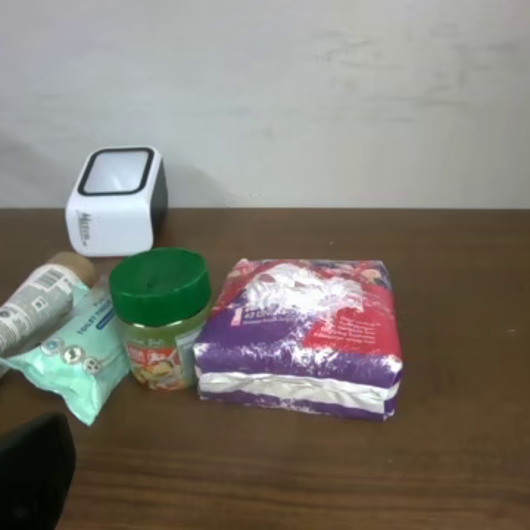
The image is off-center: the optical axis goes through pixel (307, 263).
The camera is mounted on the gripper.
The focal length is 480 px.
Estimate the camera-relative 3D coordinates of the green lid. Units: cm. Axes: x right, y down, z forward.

(-9.6, 1.4, 31.0)

